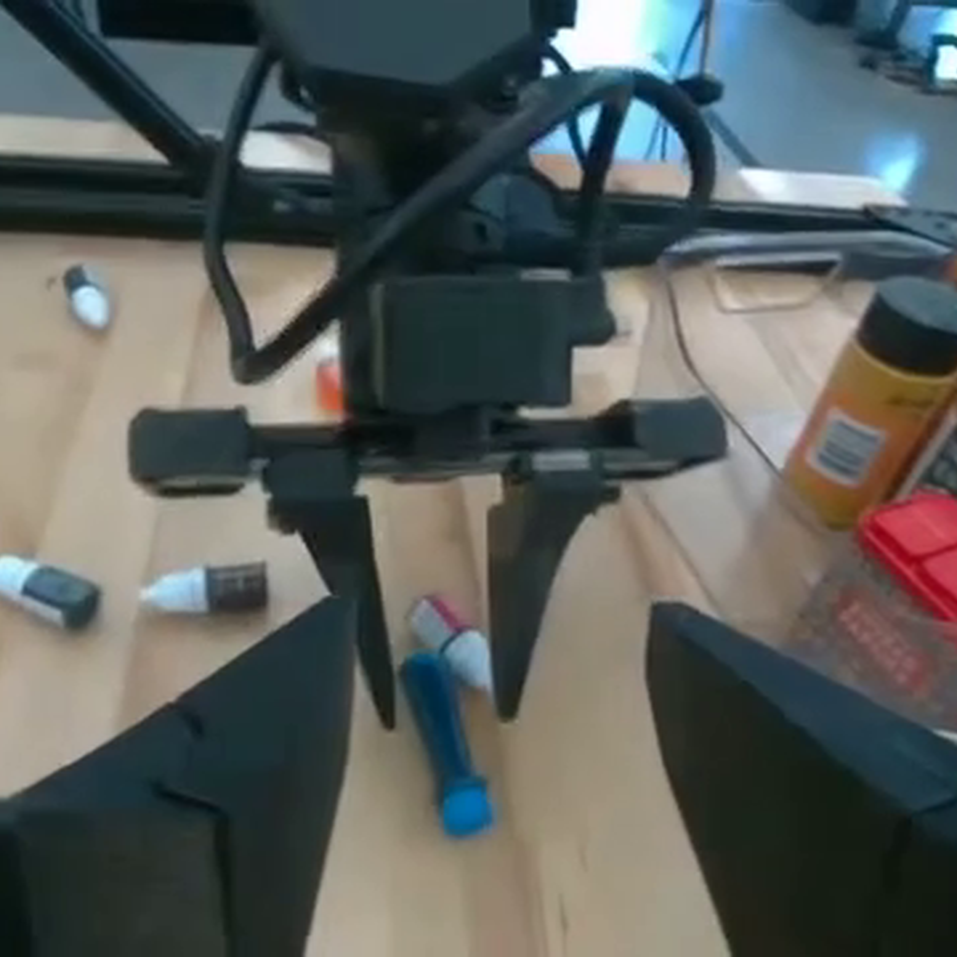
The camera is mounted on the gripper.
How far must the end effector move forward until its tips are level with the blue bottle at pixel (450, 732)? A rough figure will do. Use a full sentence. The gripper's remaining advance to be level with the blue bottle at pixel (450, 732) is 15 centimetres.
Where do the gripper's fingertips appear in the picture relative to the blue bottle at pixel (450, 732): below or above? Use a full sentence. The gripper's fingertips appear above the blue bottle at pixel (450, 732) in the picture.
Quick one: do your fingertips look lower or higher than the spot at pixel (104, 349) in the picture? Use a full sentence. In the picture, the fingertips appear lower than the spot at pixel (104, 349).
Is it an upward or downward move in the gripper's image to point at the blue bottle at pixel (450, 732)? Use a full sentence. From the wrist cam's viewpoint, getting the tool on the blue bottle at pixel (450, 732) means going down.
